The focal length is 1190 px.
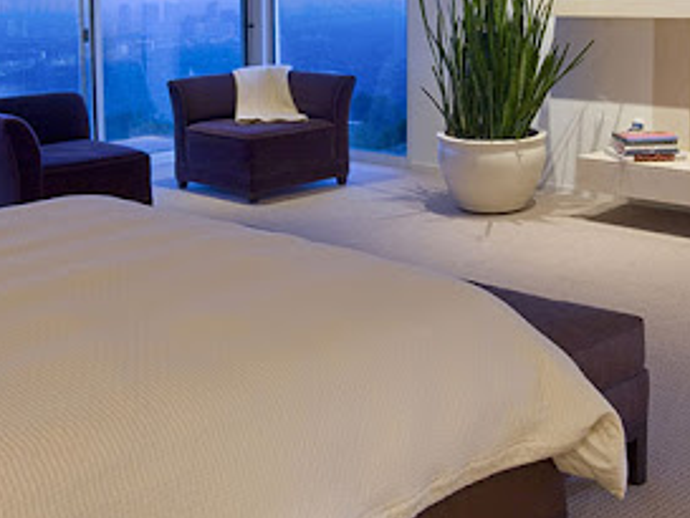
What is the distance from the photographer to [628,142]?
600 centimetres

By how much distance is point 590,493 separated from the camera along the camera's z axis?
9.99 feet

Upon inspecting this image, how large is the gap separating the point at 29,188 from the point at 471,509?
3.67 meters

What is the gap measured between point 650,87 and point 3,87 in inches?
159

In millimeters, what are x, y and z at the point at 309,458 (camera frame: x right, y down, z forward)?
(-61, 338, 2061)

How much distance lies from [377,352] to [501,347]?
314 mm

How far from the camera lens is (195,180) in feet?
23.0

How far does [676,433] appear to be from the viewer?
3400mm

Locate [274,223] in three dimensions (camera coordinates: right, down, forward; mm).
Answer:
(-368, -187, 6174)

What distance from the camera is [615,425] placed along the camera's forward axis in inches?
101

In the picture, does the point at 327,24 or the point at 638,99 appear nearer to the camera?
the point at 638,99

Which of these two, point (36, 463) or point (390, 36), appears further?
point (390, 36)

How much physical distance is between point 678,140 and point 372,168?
2.32m

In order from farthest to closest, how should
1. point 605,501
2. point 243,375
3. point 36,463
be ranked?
point 605,501 > point 243,375 > point 36,463

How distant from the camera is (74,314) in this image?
8.13 feet

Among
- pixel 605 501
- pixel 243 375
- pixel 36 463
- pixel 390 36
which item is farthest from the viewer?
pixel 390 36

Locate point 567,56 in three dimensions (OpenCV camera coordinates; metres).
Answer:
(1.27, -1.15, 6.72)

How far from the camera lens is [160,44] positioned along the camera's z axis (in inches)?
330

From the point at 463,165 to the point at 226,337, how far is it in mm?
4060

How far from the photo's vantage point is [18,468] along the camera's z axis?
1.78m

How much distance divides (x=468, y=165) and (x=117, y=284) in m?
3.72

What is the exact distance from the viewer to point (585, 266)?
5241 mm

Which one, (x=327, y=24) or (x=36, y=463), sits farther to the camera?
(x=327, y=24)
